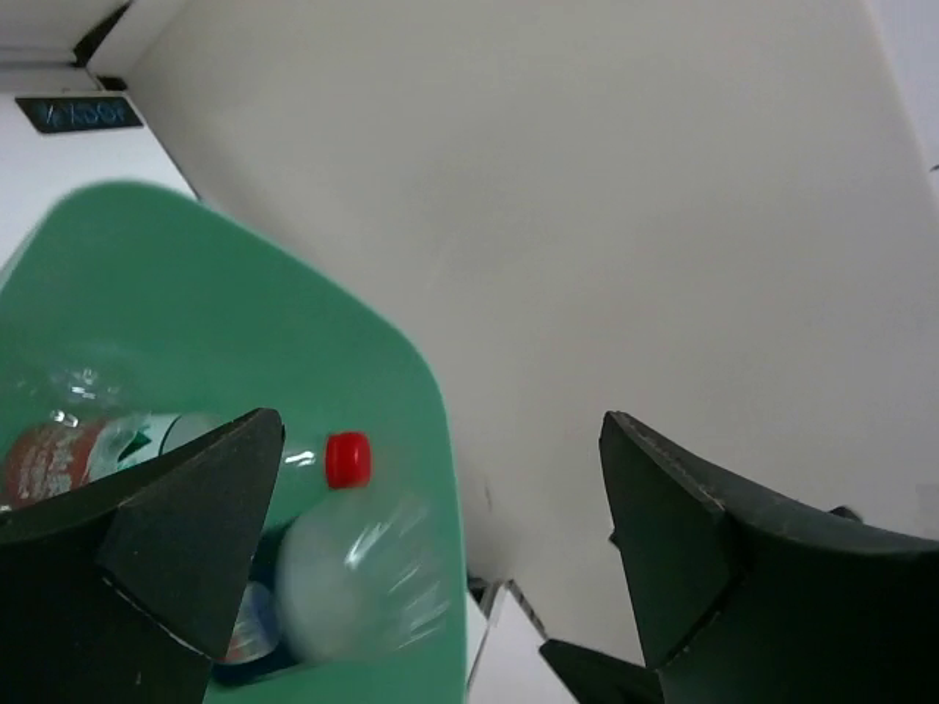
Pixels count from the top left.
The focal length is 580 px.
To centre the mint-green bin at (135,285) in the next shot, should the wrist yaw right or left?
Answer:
left
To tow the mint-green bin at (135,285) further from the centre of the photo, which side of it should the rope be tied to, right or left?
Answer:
left
